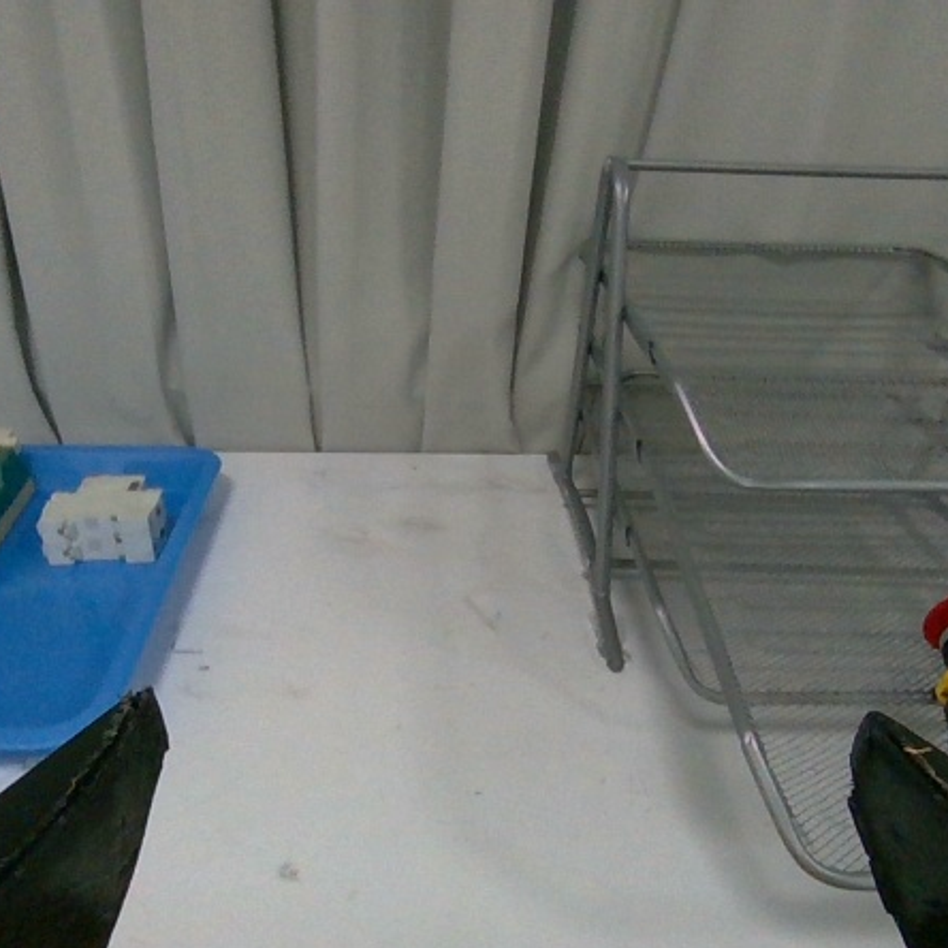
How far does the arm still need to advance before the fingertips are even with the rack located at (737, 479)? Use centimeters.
I'd say 25.0 centimeters.
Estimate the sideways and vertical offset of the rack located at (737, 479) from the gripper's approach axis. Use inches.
The gripper should go 5.1 inches right and 3.8 inches down.
